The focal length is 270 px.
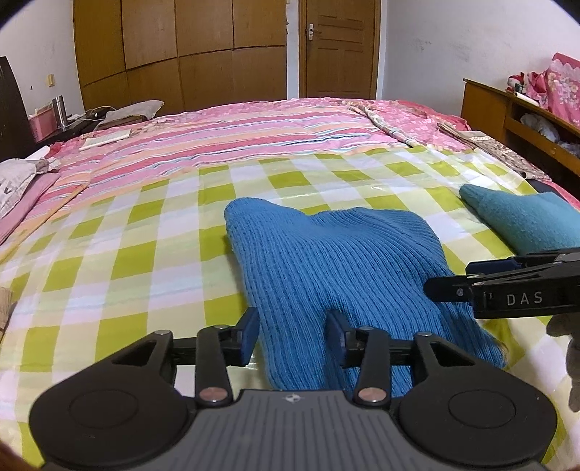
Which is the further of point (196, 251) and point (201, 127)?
point (201, 127)

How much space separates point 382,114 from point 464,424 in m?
1.038

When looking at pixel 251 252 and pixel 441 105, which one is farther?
pixel 441 105

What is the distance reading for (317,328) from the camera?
172 mm

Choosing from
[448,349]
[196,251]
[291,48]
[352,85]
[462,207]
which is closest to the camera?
[448,349]

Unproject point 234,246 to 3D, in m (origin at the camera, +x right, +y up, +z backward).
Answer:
(-0.053, 0.004, -0.244)

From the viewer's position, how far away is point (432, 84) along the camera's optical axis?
186.9 cm

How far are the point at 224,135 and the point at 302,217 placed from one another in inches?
19.45

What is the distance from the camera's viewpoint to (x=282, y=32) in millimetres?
1599

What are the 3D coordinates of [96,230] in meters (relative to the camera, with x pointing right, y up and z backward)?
(-0.298, 0.031, -0.333)

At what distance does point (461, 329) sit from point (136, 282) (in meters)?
0.306

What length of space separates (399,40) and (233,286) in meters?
3.071

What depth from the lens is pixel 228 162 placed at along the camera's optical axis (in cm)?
50.2

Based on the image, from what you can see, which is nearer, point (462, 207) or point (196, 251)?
point (196, 251)

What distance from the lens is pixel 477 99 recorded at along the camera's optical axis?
1.106m

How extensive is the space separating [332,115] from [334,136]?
212 millimetres

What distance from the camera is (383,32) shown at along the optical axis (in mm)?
2121

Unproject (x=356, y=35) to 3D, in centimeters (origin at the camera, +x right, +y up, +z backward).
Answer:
(67.3, 227.0, -211.1)

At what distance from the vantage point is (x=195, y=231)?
31.8cm

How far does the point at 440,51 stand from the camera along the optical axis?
160.8 centimetres

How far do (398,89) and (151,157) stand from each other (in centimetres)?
274.2

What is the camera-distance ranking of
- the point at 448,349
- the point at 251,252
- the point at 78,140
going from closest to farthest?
1. the point at 448,349
2. the point at 251,252
3. the point at 78,140

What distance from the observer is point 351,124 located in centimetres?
68.9
